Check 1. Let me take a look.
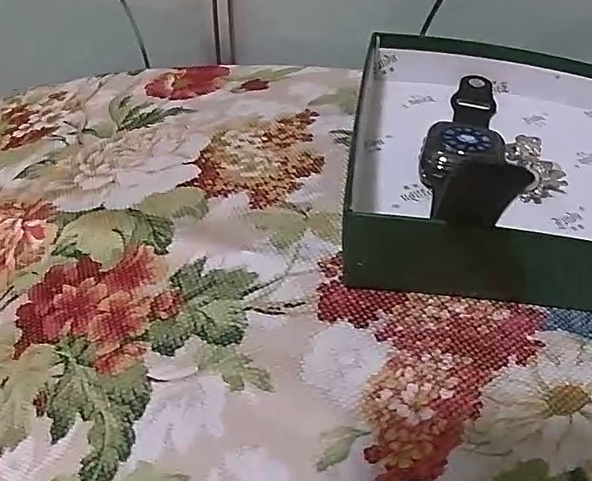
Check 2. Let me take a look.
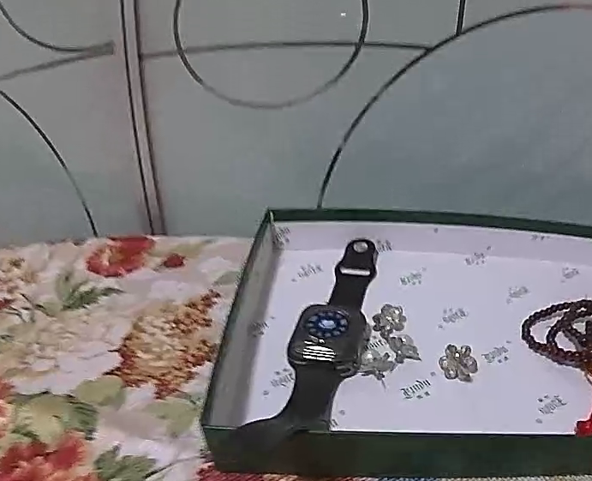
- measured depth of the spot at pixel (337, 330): 29.2 cm
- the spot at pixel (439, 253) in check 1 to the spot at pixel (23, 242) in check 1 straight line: 19.5 cm
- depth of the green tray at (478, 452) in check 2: 20.7 cm
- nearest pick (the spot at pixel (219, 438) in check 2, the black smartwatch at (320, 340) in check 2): the spot at pixel (219, 438) in check 2
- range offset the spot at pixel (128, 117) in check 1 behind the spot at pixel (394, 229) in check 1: 15.8 cm
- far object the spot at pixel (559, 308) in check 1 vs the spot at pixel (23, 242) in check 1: the spot at pixel (23, 242) in check 1
